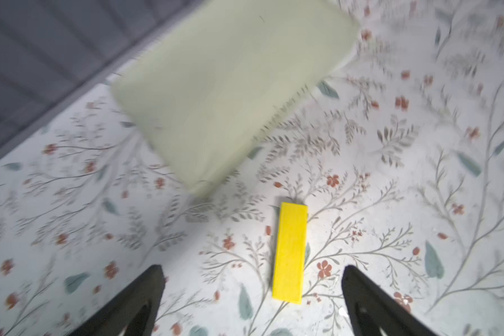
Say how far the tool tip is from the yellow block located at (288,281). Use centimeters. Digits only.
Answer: 11.9
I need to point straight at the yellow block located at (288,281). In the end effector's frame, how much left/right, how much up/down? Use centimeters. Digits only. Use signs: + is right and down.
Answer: [3.7, 9.6]
